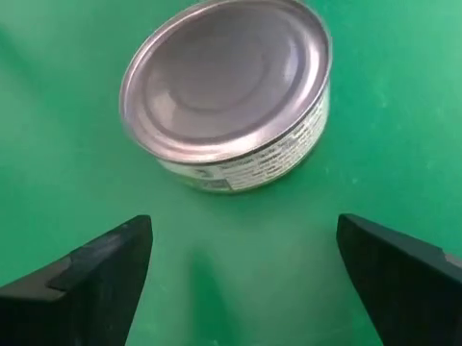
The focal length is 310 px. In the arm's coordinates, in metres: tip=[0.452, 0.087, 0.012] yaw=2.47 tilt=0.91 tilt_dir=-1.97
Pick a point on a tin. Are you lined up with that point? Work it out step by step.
Tin: pixel (228, 91)
Going straight down, the gripper lands at: (257, 237)
Offset right in the image: about 0.001 m
Offset up in the image: about 0.040 m
Image right, in the arm's axes = (cos(yaw), sin(yaw)) = (cos(2.47), sin(2.47)) = (-0.783, 0.622)
Image up, in the arm's axes = (-sin(yaw), cos(yaw)) = (-0.622, -0.783)
Move = offset right * image right + offset up * image up = 0.001 * (-0.783, 0.622) + 0.040 * (-0.622, -0.783) = (-0.026, -0.031) m
Target = tip + move = (0.452, 0.087) + (-0.026, -0.031) = (0.426, 0.056) m
Distance to move = sqrt((-0.026)^2 + (-0.031)^2) = 0.040 m
Lined up (within 0.02 m)? 0.040 >= 0.02, so no
